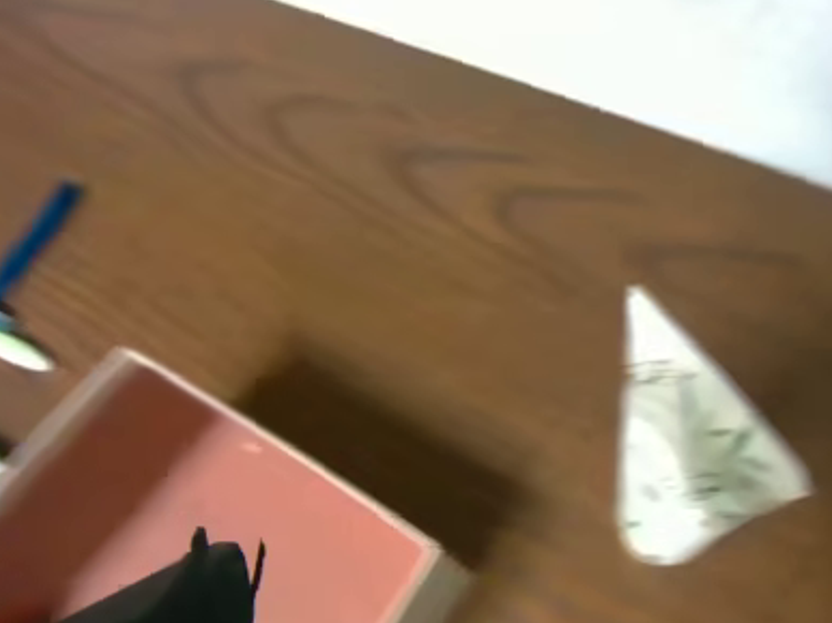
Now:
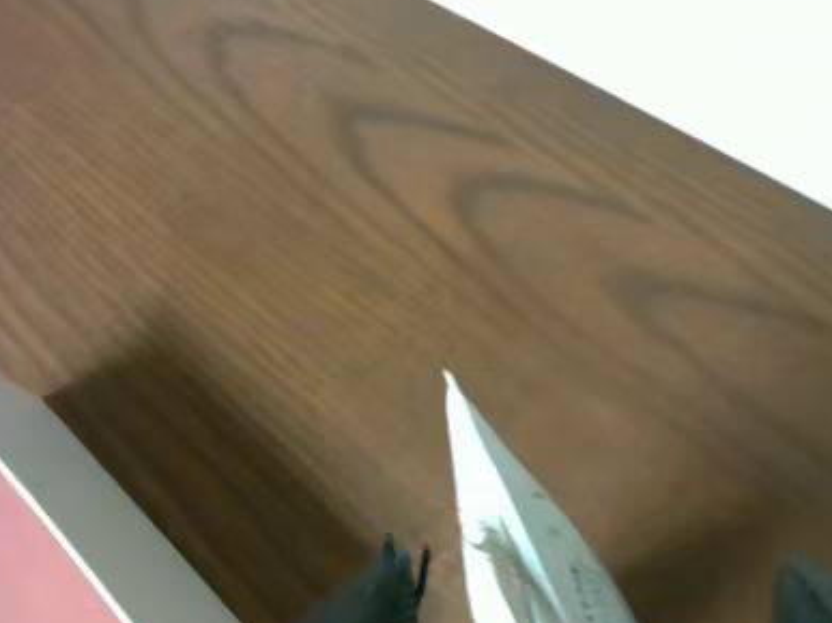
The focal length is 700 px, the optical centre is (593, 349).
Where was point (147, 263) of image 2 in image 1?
[270, 299]
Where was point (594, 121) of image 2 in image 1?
[591, 134]
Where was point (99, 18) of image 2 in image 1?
[169, 111]
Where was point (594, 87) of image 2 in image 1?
[584, 107]
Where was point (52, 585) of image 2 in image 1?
[274, 541]
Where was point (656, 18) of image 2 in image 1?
[633, 52]
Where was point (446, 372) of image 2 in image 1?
[534, 343]
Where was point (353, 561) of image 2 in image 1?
[490, 485]
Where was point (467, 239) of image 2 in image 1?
[515, 241]
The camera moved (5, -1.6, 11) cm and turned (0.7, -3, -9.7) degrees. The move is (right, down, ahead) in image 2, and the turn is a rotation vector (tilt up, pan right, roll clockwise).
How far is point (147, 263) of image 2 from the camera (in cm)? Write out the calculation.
Same point in image 1: (270, 299)
Lens distortion: small
With the camera's turn undone = (270, 299) rotated by (-0.7, 3, 9.7) degrees = (326, 259)
Shift in x = 326 - 147 = 179 px
Pixels from centre = 326 - 593 = -267 px
Depth = (focal length * move right - pixels from centre * move ahead) / shift = (700 * 5 - (-267) * 11) / 179 = (3500 - (-2937)) / 179 = 6437 / 179 = 36.0 cm
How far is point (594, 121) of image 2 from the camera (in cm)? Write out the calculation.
Same point in image 1: (591, 134)
Lens distortion: small
With the camera's turn undone = (591, 134) rotated by (-0.7, 3, 9.7) degrees = (663, 149)
Shift in x = 663 - 594 = 69 px
Pixels from centre = 663 - 593 = 70 px
Depth = (focal length * move right - pixels from centre * move ahead) / shift = (700 * 5 - 70 * 11) / 69 = (3500 - 770) / 69 = 2730 / 69 = 39.6 cm
